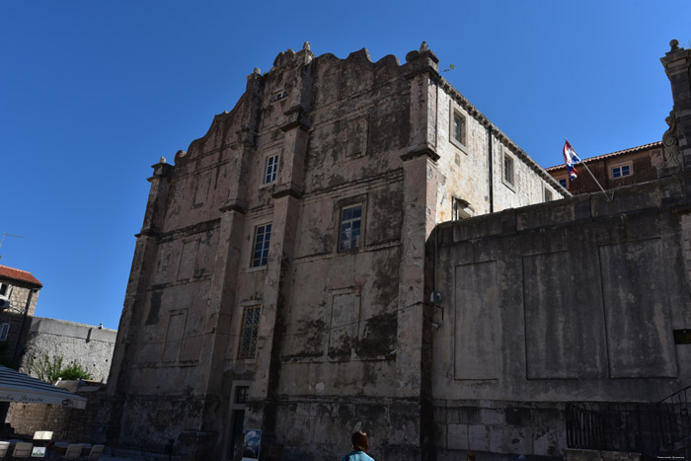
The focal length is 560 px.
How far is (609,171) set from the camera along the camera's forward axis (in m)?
32.8

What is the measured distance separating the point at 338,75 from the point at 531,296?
12.9 metres

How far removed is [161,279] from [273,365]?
34.1 ft

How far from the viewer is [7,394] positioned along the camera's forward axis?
587 inches

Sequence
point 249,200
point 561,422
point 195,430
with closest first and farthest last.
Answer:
point 561,422, point 195,430, point 249,200

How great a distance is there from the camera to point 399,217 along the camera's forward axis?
1911 centimetres

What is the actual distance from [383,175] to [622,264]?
342 inches

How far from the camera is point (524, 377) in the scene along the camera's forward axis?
14.9 metres

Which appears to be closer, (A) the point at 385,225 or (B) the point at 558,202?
(B) the point at 558,202

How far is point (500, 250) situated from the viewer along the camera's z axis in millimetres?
16531

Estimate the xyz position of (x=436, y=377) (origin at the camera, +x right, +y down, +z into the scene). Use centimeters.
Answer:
(270, 435, 1661)

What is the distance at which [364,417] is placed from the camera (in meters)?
17.3

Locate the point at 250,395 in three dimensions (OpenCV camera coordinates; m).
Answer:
(-3.41, 5.90, 20.11)

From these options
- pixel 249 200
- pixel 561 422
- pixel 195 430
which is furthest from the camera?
pixel 249 200

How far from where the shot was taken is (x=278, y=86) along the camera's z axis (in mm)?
26172

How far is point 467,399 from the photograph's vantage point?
1576 centimetres

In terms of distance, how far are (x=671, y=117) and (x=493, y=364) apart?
8453 mm

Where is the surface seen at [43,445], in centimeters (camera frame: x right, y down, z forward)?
(-1063, 758, 1980)

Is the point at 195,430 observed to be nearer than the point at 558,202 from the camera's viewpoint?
No

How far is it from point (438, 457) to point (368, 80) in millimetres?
14094

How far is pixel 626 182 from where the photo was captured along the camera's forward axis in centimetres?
3188

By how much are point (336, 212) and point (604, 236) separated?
382 inches
